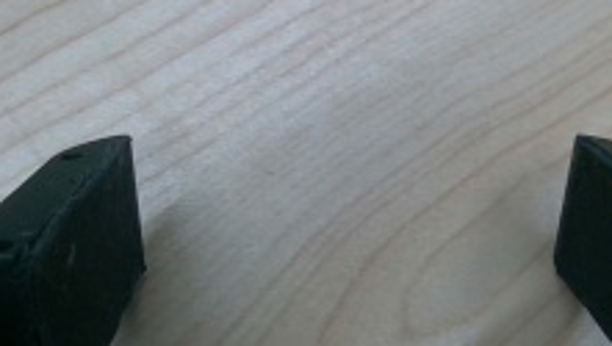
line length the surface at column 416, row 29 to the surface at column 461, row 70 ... 1.2 cm
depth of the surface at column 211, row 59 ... 11.8 cm
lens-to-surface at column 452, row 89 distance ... 11.6 cm
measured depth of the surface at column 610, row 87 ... 11.7 cm
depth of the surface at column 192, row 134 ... 11.3 cm
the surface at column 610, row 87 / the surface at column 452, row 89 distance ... 3.1 cm
